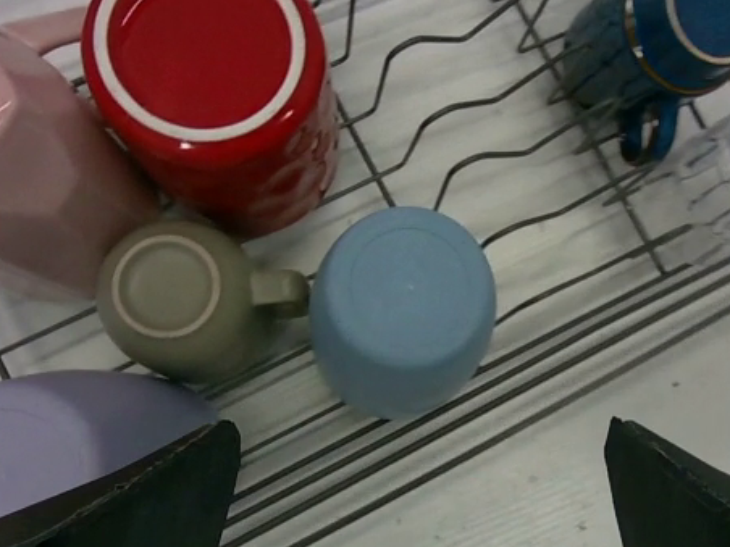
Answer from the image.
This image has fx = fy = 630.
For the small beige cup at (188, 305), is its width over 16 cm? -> no
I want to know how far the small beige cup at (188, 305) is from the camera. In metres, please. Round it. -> 0.24 m
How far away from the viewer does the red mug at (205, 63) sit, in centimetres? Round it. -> 22 cm
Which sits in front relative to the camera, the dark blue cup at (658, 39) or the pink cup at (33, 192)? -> the pink cup
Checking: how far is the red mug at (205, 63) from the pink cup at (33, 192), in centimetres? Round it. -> 7 cm
